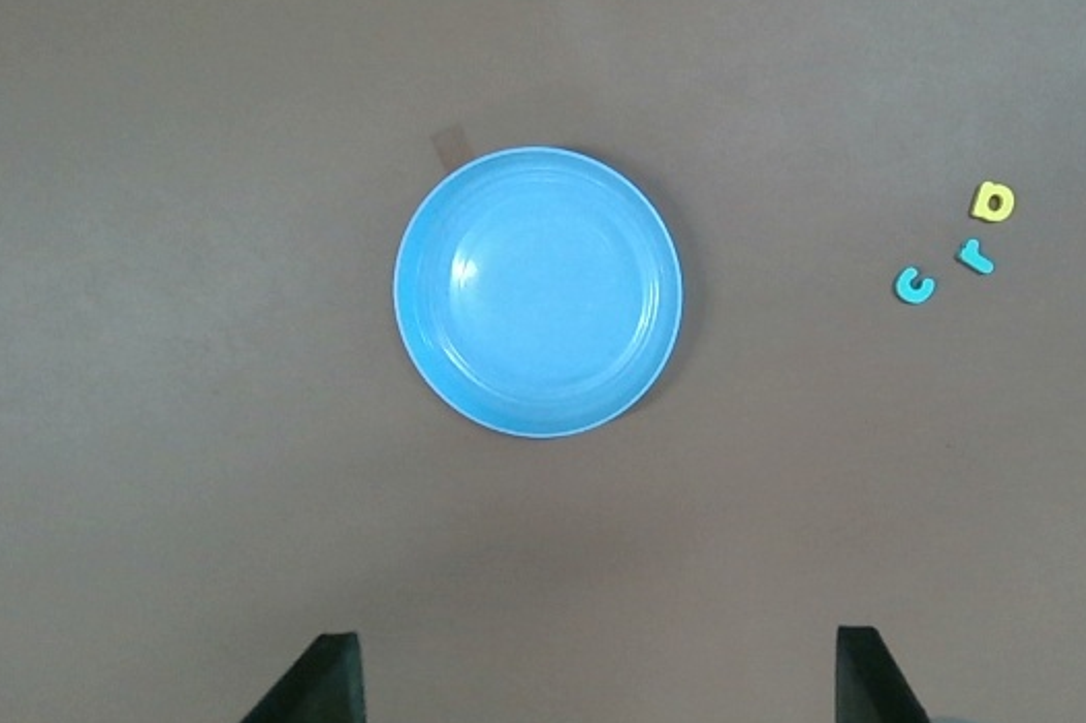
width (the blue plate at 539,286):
197 millimetres
